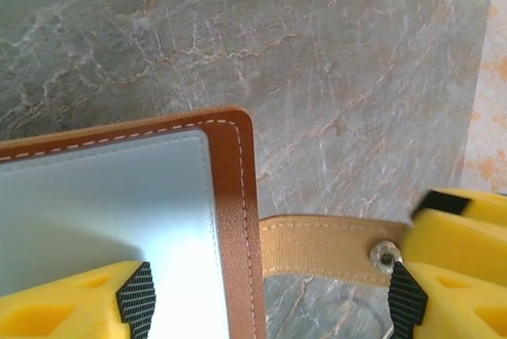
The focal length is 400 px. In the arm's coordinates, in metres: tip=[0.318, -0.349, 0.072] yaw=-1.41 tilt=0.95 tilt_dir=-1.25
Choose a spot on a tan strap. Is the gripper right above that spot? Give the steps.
Tan strap: pixel (330, 247)
Spot straight below the gripper: (217, 254)
Offset right in the picture ~ 0.036 m
Offset up in the picture ~ -0.013 m
Picture right, in the arm's axes = (cos(yaw), sin(yaw)) = (cos(-1.41), sin(-1.41)) = (0.160, -0.987)
Picture up, in the arm's axes = (-sin(yaw), cos(yaw)) = (0.987, 0.160)
Move = offset right * picture right + offset up * picture up = 0.036 * (0.160, -0.987) + (-0.013) * (0.987, 0.160) = (-0.007, -0.038) m
Target = tip + move = (0.318, -0.349) + (-0.007, -0.038) = (0.311, -0.387) m
Distance to move = sqrt((-0.007)**2 + (-0.038)**2) = 0.039 m
Lined up (within 0.02 m)? 0.039 >= 0.02, so no
